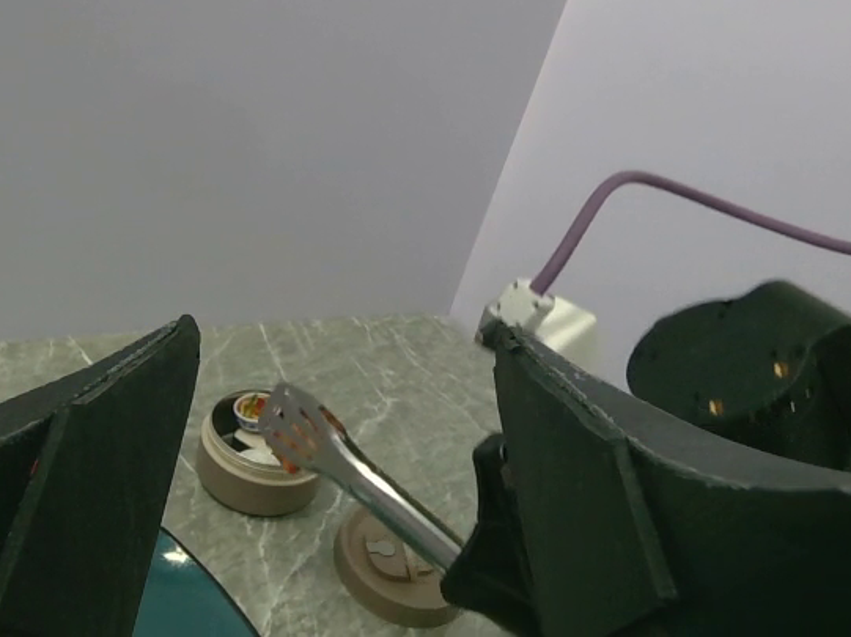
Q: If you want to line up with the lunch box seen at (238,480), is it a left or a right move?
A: left
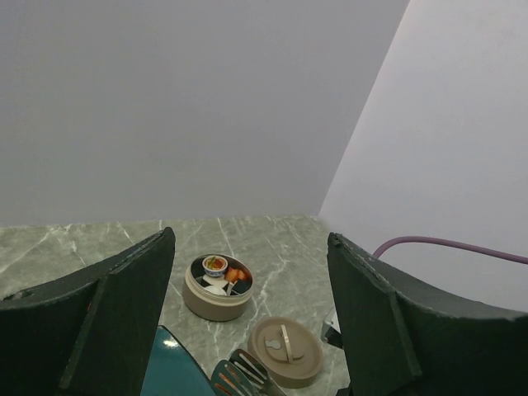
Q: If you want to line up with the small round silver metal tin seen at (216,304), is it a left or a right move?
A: left
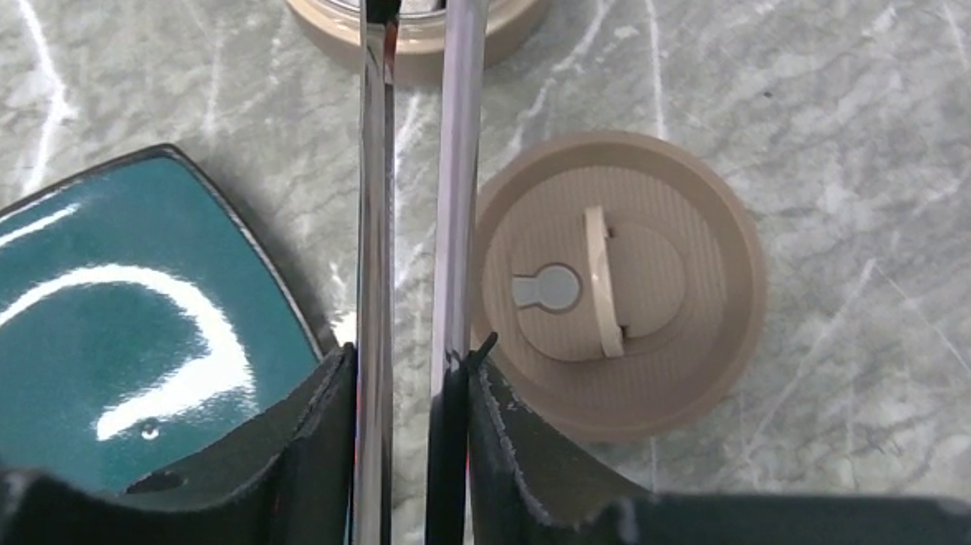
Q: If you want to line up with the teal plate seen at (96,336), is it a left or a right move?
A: left
